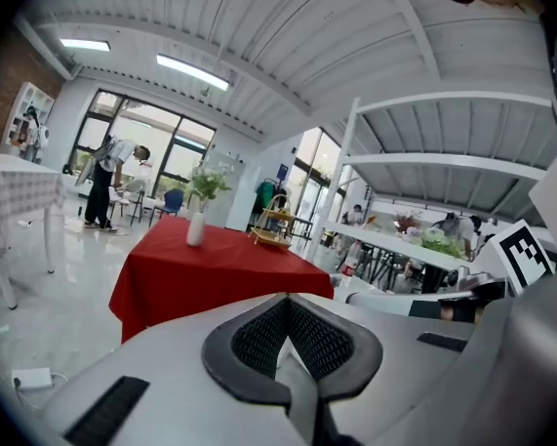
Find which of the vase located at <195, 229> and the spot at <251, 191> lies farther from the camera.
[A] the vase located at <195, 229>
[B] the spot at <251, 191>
[B] the spot at <251, 191>
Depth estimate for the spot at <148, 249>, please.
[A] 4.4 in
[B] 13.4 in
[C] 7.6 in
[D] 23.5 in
[B] 13.4 in
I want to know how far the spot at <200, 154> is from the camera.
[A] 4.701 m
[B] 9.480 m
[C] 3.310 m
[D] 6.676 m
[C] 3.310 m
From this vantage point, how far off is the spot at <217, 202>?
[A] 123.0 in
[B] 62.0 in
[A] 123.0 in
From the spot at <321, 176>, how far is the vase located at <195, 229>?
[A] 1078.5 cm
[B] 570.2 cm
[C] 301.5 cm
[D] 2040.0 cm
[B] 570.2 cm
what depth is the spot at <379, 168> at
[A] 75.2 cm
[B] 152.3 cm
[A] 75.2 cm
